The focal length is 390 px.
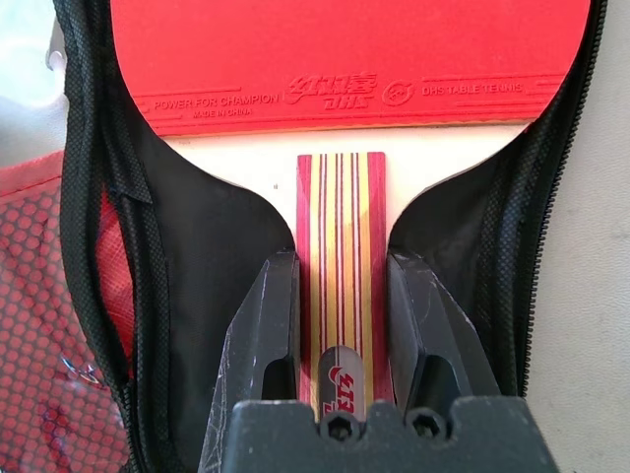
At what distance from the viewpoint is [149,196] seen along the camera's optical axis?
135 millimetres

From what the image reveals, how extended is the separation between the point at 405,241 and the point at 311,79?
56mm

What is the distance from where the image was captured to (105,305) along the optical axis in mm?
131

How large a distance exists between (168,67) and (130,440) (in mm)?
121

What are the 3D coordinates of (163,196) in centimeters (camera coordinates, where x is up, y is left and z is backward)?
(1.4, 5.1, -13.5)

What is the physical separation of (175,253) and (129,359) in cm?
3.9

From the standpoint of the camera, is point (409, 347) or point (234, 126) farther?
point (234, 126)

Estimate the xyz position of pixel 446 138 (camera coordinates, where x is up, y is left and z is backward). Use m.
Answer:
(0.027, -0.038, -0.106)

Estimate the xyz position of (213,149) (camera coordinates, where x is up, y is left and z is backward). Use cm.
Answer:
(2.6, 2.8, -11.4)

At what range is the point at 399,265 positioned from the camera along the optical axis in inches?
3.93

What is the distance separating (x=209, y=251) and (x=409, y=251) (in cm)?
6.5

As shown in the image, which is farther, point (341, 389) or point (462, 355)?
point (341, 389)

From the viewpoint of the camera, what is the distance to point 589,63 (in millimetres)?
113

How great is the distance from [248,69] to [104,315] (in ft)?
0.303

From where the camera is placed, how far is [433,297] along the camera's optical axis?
88mm

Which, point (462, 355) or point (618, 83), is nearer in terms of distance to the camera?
point (462, 355)

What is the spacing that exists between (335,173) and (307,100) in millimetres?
23

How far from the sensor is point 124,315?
13.1 cm

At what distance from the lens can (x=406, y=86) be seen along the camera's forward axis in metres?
0.106

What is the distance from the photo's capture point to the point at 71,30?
13.5cm

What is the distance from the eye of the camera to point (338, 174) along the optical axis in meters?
0.108
